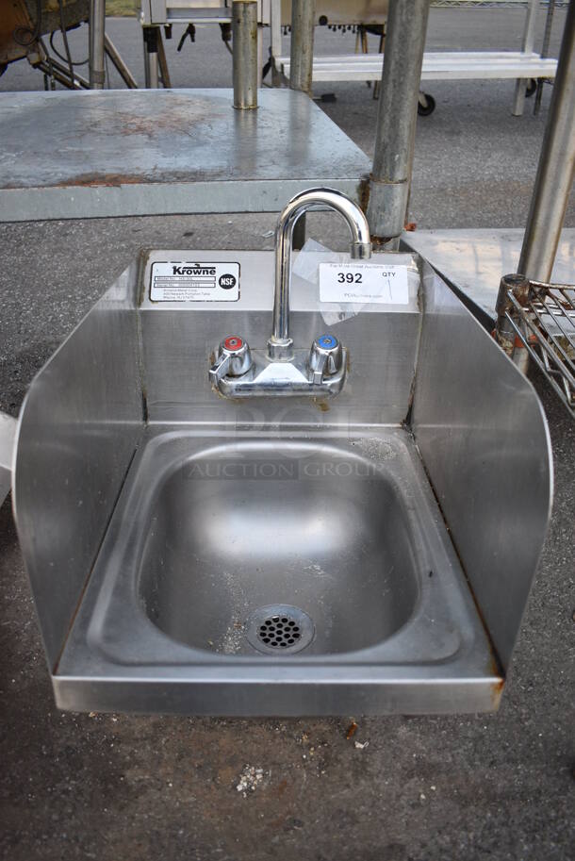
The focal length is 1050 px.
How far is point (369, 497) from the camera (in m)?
1.183
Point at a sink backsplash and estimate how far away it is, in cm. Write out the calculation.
Position in the image: (252, 322)
Endpoints: (141, 339), (416, 353)
Size in the image = sqrt((416 - 141)**2 + (353 - 339)**2) = 275 px
Actual size ~ 30.7 cm
Distance = focal length * actual size / size in the image = 1050 * 30.7 / 275 = 117.2 cm
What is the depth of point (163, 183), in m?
1.132
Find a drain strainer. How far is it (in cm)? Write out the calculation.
Position in the image: (280, 629)
Endpoints: (248, 629), (314, 629)
Size in the image = 314 - 248 = 66 px
Actual size ~ 7.0 cm
Distance = focal length * actual size / size in the image = 1050 * 7.0 / 66 = 111.4 cm
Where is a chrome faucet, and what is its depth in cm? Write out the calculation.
Position in the image: (281, 347)
Endpoints: (264, 394), (337, 192)
Size in the image = sqrt((337 - 264)**2 + (394 - 192)**2) = 215 px
Actual size ~ 22.9 cm
Distance = focal length * actual size / size in the image = 1050 * 22.9 / 215 = 111.8 cm
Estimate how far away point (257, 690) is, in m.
0.892
